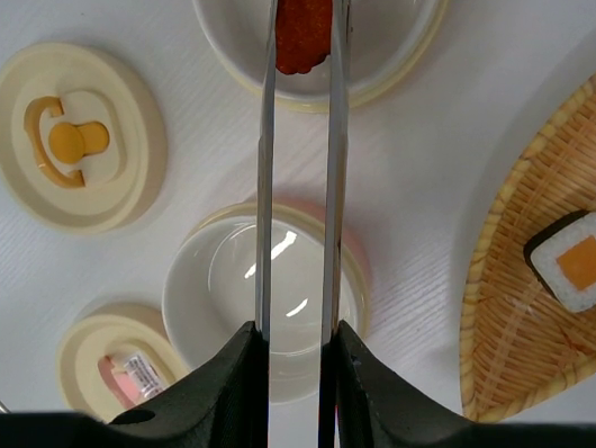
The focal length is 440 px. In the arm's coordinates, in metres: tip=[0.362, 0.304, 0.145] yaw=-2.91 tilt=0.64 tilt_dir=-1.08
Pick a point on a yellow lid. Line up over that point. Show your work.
Yellow lid: pixel (72, 134)
Going straight down, the gripper lands at: (337, 248)
Error right in the image ≈ -0.160 m
Error up in the image ≈ 0.067 m
Image right, in the arm's axes = (cos(yaw), sin(yaw)) = (cos(-2.91), sin(-2.91)) = (-0.973, -0.230)
Image up, in the arm's axes = (-sin(yaw), cos(yaw)) = (0.230, -0.973)
Move = error right × image right + error up × image up = -0.160 × (-0.973, -0.230) + 0.067 × (0.230, -0.973) = (0.171, -0.028) m
Goal = tip + move = (0.362, 0.304) + (0.171, -0.028) = (0.533, 0.276) m
Distance to move = √(0.171² + (-0.028)²) = 0.173 m
Lined up before the move (within 0.02 m)? 0.173 ≥ 0.02, so no
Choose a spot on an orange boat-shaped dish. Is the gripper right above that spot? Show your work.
Orange boat-shaped dish: pixel (521, 345)
Going straight down, the gripper lands at: (337, 248)
Error right in the image ≈ 0.107 m
Error up in the image ≈ -0.046 m
Image right, in the arm's axes = (cos(yaw), sin(yaw)) = (cos(-2.91), sin(-2.91)) = (-0.973, -0.230)
Image up, in the arm's axes = (-sin(yaw), cos(yaw)) = (0.230, -0.973)
Move = error right × image right + error up × image up = 0.107 × (-0.973, -0.230) + (-0.046) × (0.230, -0.973) = (-0.115, 0.020) m
Goal = tip + move = (0.362, 0.304) + (-0.115, 0.020) = (0.247, 0.324) m
Distance to move = √((-0.115)² + 0.020²) = 0.117 m
Lined up (within 0.02 m)? 0.117 ≥ 0.02, so no
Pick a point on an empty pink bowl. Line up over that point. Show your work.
Empty pink bowl: pixel (218, 299)
Going straight down, the gripper lands at: (337, 248)
Error right in the image ≈ -0.073 m
Error up in the image ≈ -0.033 m
Image right, in the arm's axes = (cos(yaw), sin(yaw)) = (cos(-2.91), sin(-2.91)) = (-0.973, -0.230)
Image up, in the arm's axes = (-sin(yaw), cos(yaw)) = (0.230, -0.973)
Move = error right × image right + error up × image up = -0.073 × (-0.973, -0.230) + (-0.033) × (0.230, -0.973) = (0.063, 0.049) m
Goal = tip + move = (0.362, 0.304) + (0.063, 0.049) = (0.425, 0.353) m
Distance to move = √(0.063² + 0.049²) = 0.080 m
Lined up before the move (within 0.02 m)? 0.080 ≥ 0.02, so no
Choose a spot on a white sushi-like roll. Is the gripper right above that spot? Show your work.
White sushi-like roll: pixel (585, 261)
Going straight down, the gripper lands at: (337, 248)
Error right in the image ≈ 0.128 m
Error up in the image ≈ 0.007 m (as if seen from straight overhead; perspective puts the point's pixel below the landing spot)
Image right, in the arm's axes = (cos(yaw), sin(yaw)) = (cos(-2.91), sin(-2.91)) = (-0.973, -0.230)
Image up, in the arm's axes = (-sin(yaw), cos(yaw)) = (0.230, -0.973)
Move = error right × image right + error up × image up = 0.128 × (-0.973, -0.230) + 0.007 × (0.230, -0.973) = (-0.123, -0.036) m
Goal = tip + move = (0.362, 0.304) + (-0.123, -0.036) = (0.239, 0.268) m
Distance to move = √((-0.123)² + (-0.036)²) = 0.128 m
Lined up (within 0.02 m)? 0.128 ≥ 0.02, so no
